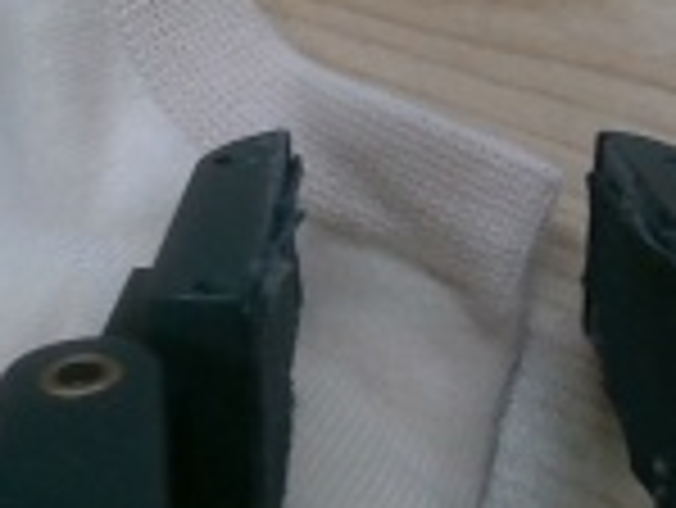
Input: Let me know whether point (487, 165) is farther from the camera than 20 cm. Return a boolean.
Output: False
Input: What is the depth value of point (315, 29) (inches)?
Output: Approximately 5.1 in
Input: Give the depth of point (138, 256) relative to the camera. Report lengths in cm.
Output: Approximately 9.9 cm
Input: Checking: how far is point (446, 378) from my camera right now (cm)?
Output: Approximately 10.9 cm
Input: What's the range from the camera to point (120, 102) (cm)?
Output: Approximately 12.5 cm
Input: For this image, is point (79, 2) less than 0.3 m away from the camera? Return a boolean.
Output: True
